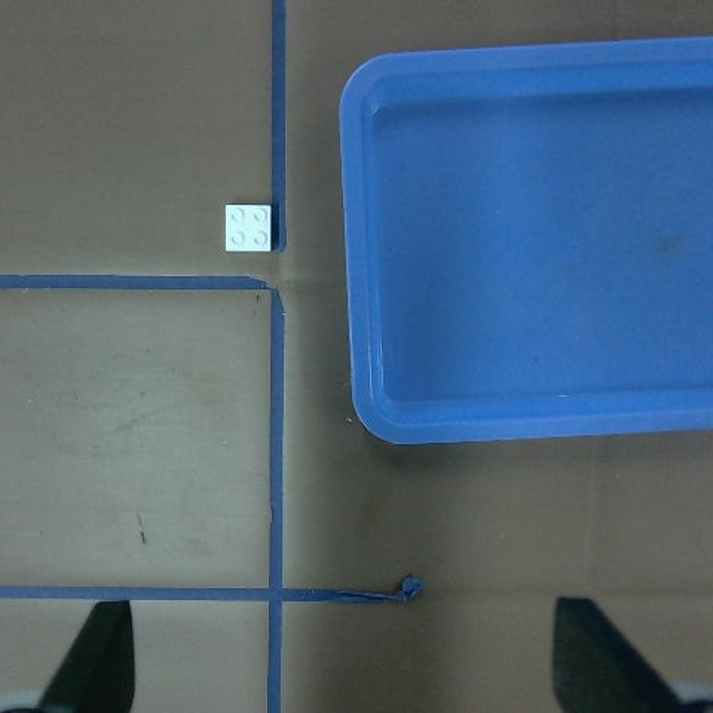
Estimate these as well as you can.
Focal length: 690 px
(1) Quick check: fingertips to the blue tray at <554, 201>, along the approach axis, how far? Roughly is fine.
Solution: 0.35m.
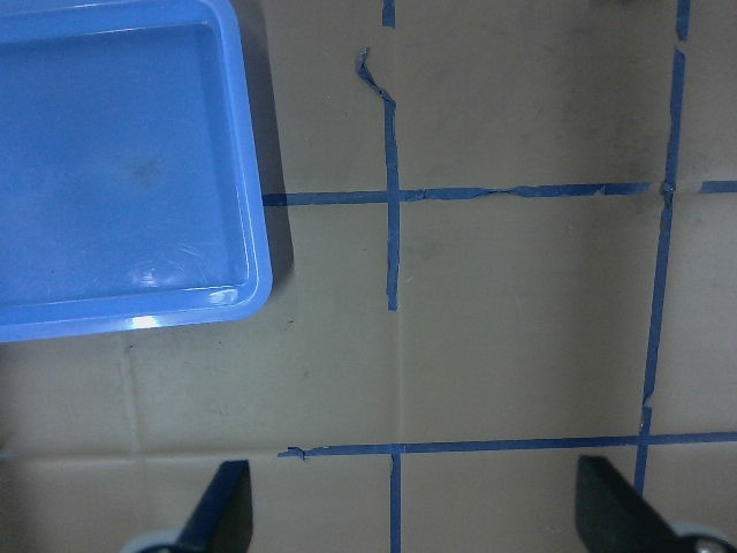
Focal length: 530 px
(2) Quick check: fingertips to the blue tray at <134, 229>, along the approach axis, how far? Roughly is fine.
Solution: 0.31m.
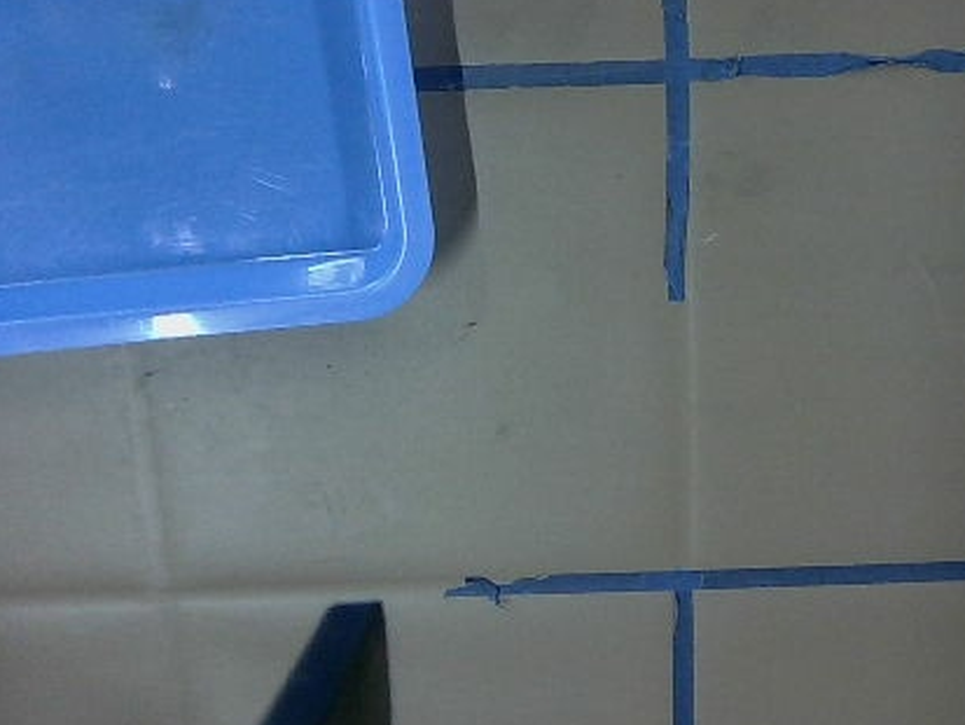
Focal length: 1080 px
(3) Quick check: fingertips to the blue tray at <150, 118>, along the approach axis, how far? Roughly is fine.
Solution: 0.31m.
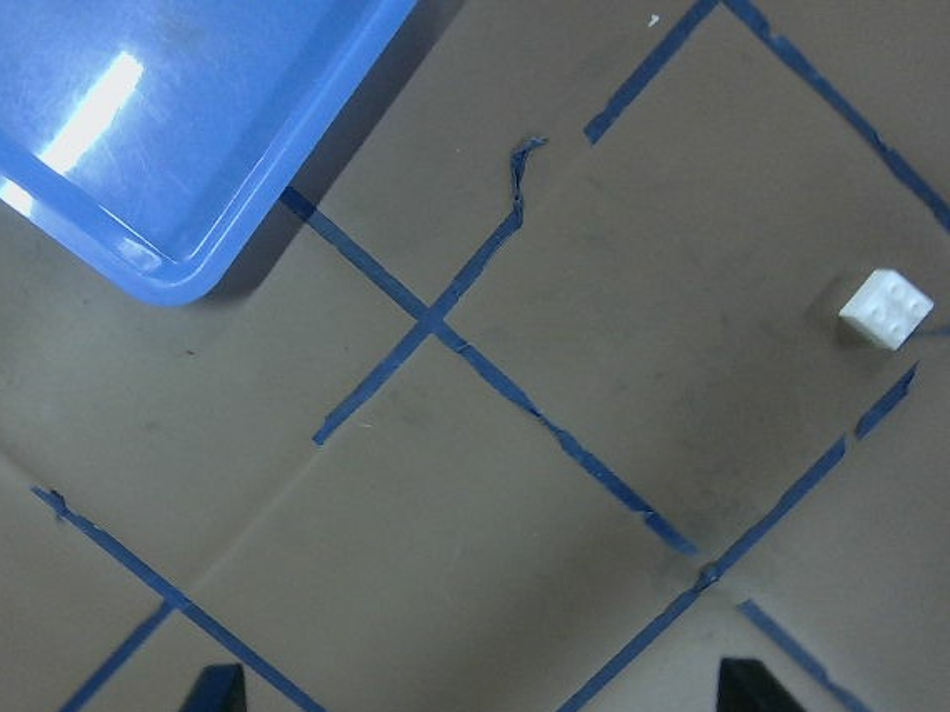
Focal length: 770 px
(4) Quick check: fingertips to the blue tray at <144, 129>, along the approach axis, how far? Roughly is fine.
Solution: 0.30m.
